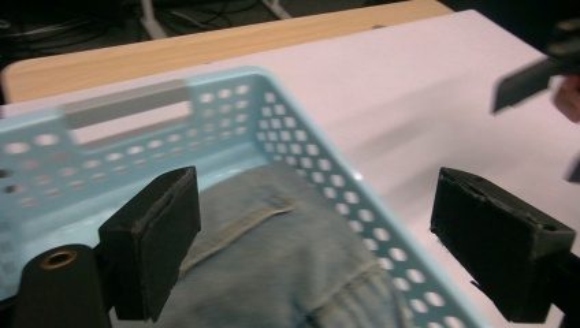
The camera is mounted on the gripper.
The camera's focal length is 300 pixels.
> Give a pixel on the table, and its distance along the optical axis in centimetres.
x=426, y=103, 40.1 centimeters
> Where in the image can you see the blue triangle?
Blue triangle not found
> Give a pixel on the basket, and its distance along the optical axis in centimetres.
x=328, y=170, 21.2 centimeters
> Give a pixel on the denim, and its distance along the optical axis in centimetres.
x=274, y=261, 16.5 centimeters
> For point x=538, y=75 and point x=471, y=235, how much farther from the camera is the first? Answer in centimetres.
About 11.1 centimeters
